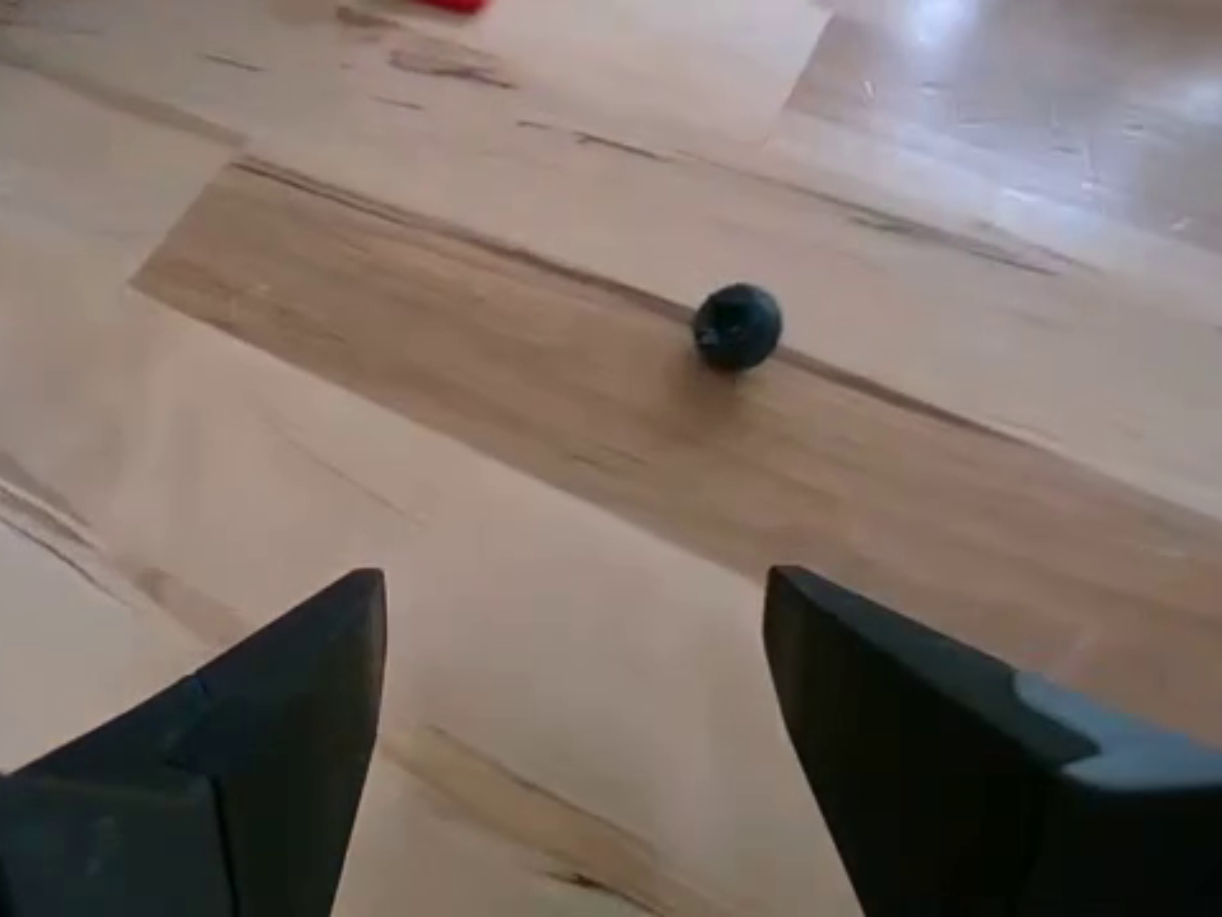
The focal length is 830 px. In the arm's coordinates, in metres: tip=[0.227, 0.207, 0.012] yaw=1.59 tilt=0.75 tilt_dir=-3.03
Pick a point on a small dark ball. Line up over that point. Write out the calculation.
Small dark ball: pixel (737, 327)
Where the gripper would land: (587, 635)
Offset right in the picture ≈ 0.028 m
Offset up in the picture ≈ 0.050 m
Picture right, in the arm's axes = (cos(yaw), sin(yaw)) = (cos(1.59), sin(1.59)) = (-0.019, 1.000)
Picture up, in the arm's axes = (-sin(yaw), cos(yaw)) = (-1.000, -0.019)
Move = offset right * picture right + offset up * picture up = 0.028 * (-0.019, 1.000) + 0.050 * (-1.000, -0.019) = (-0.051, 0.027) m
Target = tip + move = (0.227, 0.207) + (-0.051, 0.027) = (0.176, 0.234) m
Length of the move = sqrt((-0.051)^2 + 0.027^2) = 0.058 m
Lined up before moving (within 0.02 m)? 0.058 >= 0.02, so no
